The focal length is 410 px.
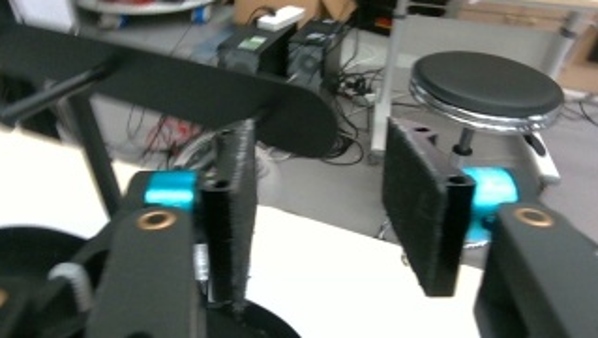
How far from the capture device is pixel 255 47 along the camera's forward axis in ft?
4.697

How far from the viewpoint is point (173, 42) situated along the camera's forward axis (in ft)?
7.673

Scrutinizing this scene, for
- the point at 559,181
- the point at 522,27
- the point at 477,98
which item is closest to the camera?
the point at 477,98

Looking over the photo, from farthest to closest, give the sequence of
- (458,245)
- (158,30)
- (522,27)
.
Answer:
1. (158,30)
2. (522,27)
3. (458,245)

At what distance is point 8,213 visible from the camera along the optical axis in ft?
1.107

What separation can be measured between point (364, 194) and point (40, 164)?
107.9 centimetres

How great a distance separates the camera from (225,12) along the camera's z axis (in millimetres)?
2816

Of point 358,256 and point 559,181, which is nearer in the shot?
point 358,256

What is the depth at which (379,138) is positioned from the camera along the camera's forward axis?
1533 mm

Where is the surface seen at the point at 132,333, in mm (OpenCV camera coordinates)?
(-22, 21, 52)

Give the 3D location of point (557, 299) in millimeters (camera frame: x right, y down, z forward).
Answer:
(34, 17, 55)

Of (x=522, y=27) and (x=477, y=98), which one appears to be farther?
(x=522, y=27)

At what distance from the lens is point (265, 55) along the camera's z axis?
4.770 feet

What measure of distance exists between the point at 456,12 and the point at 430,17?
0.096m

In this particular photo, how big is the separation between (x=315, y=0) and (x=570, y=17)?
1.240 meters

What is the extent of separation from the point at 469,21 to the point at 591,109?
836mm

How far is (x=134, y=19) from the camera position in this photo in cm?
263.4

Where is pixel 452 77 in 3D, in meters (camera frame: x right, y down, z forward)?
(0.327, -0.194, 0.878)

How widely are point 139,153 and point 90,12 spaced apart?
5.547 ft

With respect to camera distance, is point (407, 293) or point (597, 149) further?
point (597, 149)

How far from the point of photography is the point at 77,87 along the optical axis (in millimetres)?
175

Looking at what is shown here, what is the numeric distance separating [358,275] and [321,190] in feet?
3.452

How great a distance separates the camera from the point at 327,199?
133.0 cm
